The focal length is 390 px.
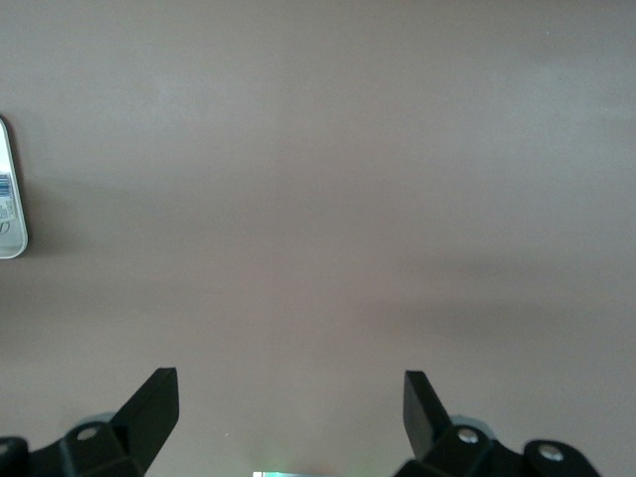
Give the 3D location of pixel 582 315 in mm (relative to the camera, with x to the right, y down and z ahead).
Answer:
(413, 119, 600)

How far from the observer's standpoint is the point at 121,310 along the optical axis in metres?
0.610

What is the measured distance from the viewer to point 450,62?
1.721 feet

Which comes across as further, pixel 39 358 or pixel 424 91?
pixel 39 358

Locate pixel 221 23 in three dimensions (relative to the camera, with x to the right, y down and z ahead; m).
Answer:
(-0.135, -0.295, 0.519)

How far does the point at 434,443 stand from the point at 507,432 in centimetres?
66.2

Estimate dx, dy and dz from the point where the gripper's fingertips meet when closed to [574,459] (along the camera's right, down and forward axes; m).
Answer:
(0.073, -0.006, -0.070)

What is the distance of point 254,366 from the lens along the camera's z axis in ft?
2.058

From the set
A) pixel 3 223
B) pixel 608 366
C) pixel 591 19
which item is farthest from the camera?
pixel 608 366

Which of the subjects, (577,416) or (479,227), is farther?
(577,416)

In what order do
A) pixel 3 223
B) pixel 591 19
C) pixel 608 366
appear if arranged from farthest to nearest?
pixel 608 366
pixel 3 223
pixel 591 19

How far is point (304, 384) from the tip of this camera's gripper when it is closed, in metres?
0.502

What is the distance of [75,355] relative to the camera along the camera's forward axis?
62.8cm

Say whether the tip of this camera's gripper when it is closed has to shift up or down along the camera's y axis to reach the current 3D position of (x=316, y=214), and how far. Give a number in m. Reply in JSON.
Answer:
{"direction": "up", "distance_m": 0.098}

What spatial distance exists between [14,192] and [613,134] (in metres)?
0.872

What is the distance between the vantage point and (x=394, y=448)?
65.7cm

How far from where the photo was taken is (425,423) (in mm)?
119

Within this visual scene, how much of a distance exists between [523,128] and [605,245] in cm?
22.3

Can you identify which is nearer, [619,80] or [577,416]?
[619,80]

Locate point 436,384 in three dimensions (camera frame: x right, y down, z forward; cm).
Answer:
(19.1, 23.7, 62.9)

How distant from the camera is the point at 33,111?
0.547 meters

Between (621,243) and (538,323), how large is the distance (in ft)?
0.558

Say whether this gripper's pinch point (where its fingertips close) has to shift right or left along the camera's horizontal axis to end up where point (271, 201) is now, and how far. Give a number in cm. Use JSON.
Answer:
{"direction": "left", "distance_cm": 6.1}

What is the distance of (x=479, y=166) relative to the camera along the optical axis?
554 millimetres

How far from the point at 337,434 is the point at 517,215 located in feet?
1.514

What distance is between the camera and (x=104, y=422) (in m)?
0.112

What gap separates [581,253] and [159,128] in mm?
655
